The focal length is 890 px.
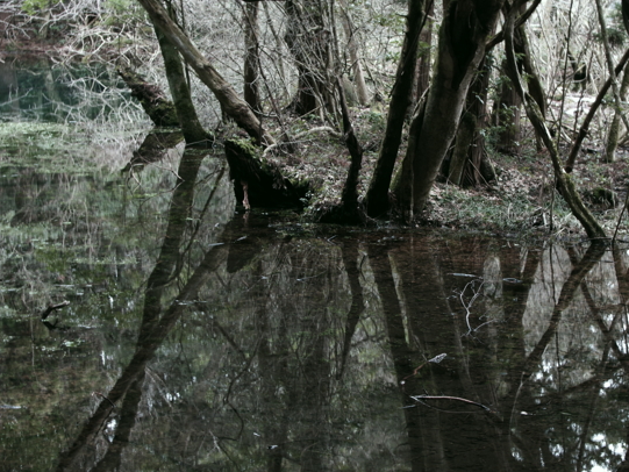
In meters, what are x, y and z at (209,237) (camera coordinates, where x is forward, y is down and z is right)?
(10.03, 0.02, -1.16)

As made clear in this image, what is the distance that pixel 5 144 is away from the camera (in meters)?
16.4

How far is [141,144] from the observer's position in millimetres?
17558

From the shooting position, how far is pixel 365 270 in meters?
8.48

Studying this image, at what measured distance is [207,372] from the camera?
5.87m

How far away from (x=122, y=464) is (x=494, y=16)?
5.61 metres

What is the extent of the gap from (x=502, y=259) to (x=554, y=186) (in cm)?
197

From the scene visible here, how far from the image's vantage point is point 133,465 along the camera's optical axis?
457 cm

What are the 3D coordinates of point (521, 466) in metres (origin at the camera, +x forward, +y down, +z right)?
(4.47, 1.18, 1.05)

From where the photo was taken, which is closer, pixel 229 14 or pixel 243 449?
pixel 243 449

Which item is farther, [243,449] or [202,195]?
[202,195]

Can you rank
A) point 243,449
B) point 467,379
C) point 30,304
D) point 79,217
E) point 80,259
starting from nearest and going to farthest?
point 243,449
point 467,379
point 30,304
point 80,259
point 79,217

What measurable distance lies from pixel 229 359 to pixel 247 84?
621cm

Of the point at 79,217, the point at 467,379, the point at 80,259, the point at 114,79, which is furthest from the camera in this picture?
the point at 114,79

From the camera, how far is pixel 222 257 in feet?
29.8

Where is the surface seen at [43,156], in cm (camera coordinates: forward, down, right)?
(1539, -136, -457)

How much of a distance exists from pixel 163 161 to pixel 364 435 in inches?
456

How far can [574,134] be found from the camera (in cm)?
1118

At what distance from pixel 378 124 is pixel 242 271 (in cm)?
343

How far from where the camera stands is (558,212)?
10304mm

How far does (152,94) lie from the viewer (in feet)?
63.2

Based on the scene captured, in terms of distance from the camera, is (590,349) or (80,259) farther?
(80,259)

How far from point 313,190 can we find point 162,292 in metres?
3.46
